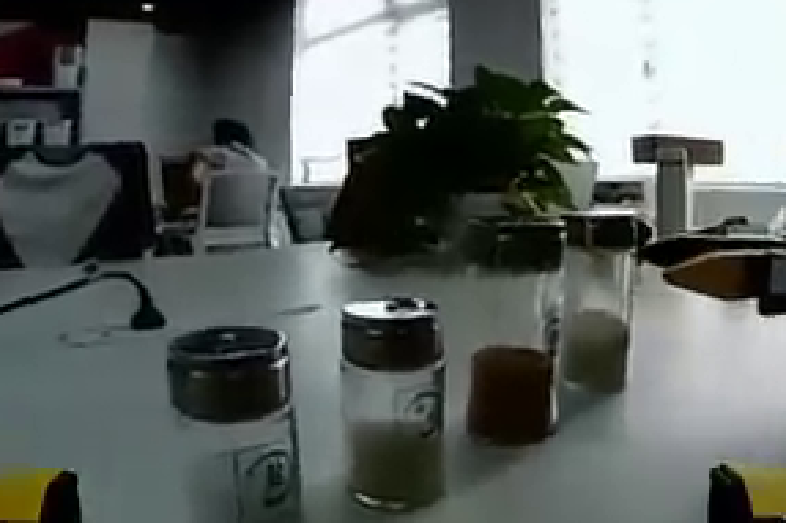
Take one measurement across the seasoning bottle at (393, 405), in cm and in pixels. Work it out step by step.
Physical size: about 4.2 cm
Endpoints: (343, 405), (442, 405)
Size in pixels = 442 - 343 = 99 px
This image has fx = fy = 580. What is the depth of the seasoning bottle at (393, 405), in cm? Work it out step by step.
Distance from the camera = focal length * physical size / size in pixels = 580 * 4.2 / 99 = 24.6 cm
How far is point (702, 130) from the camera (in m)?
2.184
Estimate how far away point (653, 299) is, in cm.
69.0
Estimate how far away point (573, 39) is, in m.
2.624
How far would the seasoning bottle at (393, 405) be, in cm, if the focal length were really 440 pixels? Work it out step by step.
Distance from the camera = focal length * physical size / size in pixels = 440 * 4.2 / 99 = 18.7 cm
